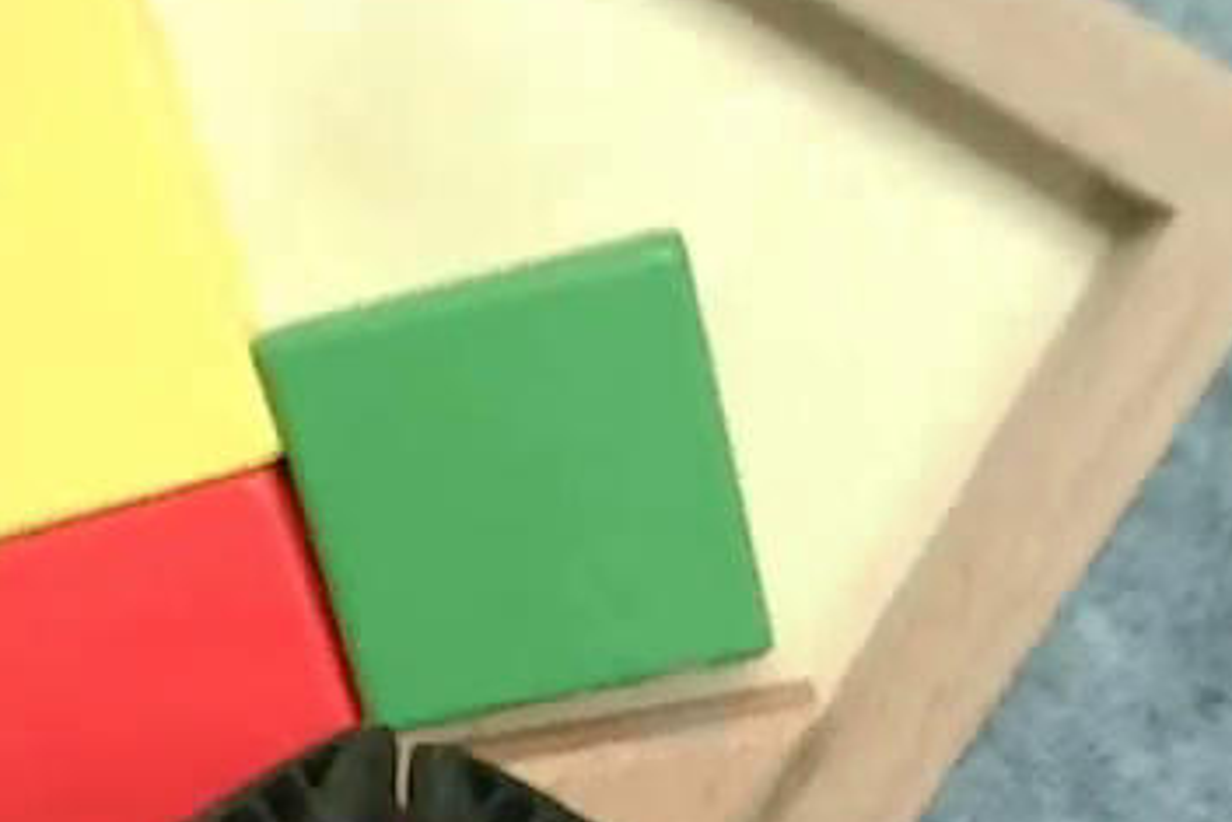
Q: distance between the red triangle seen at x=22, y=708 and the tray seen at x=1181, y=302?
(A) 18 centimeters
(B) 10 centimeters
(B)
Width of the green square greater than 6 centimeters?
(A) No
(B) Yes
(A)
